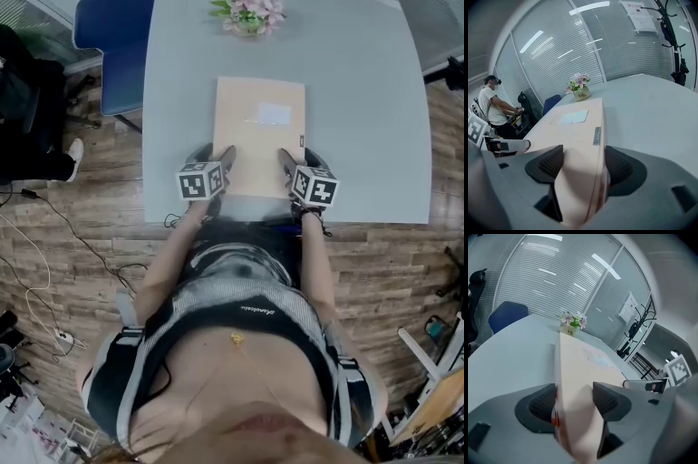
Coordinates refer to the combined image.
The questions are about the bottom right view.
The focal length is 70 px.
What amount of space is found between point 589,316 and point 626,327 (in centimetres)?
82.6

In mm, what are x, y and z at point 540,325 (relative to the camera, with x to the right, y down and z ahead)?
(-271, -152, 369)

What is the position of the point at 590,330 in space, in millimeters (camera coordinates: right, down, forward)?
(103, -268, 953)

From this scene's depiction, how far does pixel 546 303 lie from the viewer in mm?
560

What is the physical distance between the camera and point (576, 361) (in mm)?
130

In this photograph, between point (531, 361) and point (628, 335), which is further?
point (628, 335)

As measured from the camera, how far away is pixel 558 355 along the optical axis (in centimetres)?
12.7

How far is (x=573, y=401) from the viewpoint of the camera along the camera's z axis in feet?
0.24

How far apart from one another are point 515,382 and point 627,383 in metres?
0.26

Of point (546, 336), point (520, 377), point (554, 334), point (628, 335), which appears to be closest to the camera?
point (520, 377)

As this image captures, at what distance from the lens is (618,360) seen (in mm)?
593

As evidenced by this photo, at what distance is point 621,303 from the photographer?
865 mm

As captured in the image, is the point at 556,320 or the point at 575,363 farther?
the point at 556,320

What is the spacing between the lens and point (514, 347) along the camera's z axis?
0.14 m

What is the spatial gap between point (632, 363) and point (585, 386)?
2.68 m

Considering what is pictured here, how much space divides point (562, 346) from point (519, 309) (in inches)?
25.83

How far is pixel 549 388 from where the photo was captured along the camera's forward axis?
2.78 inches

